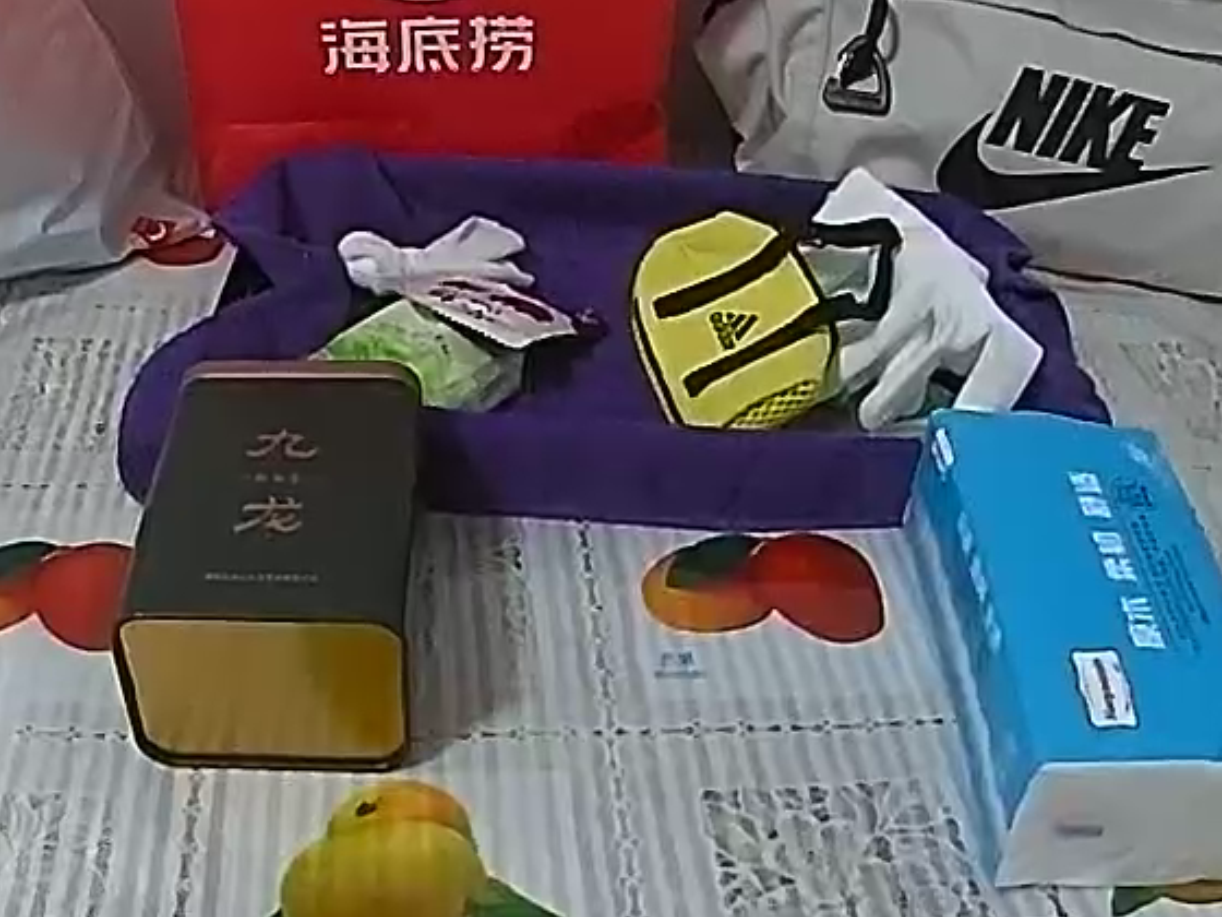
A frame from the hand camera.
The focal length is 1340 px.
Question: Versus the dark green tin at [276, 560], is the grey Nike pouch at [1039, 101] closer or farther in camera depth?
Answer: Farther.

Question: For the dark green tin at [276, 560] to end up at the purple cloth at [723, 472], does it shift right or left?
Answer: Right.

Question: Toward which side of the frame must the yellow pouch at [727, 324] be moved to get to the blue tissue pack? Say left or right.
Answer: Right.

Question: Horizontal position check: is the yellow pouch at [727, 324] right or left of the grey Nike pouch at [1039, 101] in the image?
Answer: Left.

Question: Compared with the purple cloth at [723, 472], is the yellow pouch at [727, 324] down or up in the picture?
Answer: Up.

